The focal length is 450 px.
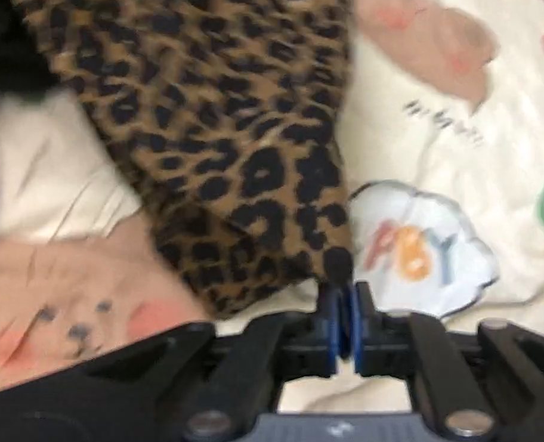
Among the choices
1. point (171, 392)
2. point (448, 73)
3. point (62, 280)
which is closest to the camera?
point (171, 392)

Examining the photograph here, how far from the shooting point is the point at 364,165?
13.25 inches

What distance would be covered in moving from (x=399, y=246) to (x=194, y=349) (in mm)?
254

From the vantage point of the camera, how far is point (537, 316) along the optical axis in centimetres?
30.9

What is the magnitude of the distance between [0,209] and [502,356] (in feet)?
1.035

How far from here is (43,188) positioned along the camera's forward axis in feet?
0.942

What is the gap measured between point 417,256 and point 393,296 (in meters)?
0.039

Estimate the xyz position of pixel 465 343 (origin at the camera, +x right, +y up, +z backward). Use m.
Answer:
(0.042, -0.028, -0.088)

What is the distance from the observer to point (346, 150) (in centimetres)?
33.8

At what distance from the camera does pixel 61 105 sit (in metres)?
0.306

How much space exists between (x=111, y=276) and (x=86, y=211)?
49 mm

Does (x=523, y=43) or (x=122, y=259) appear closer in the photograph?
(x=122, y=259)

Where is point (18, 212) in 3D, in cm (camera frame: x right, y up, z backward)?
(-18.3, 0.2, -27.9)

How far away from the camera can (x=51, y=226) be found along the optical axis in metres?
0.283

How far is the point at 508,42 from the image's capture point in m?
0.416

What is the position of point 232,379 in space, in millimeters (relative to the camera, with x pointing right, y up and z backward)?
(-7, -28, -74)

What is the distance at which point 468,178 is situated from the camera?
0.346 metres

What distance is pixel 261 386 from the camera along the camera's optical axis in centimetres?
7.3

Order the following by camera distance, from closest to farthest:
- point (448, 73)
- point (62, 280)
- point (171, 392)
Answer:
point (171, 392) → point (62, 280) → point (448, 73)

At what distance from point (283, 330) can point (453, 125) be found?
32.7 cm

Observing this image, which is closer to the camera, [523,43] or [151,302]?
[151,302]

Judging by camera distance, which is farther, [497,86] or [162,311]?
[497,86]

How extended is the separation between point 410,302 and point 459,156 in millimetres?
140
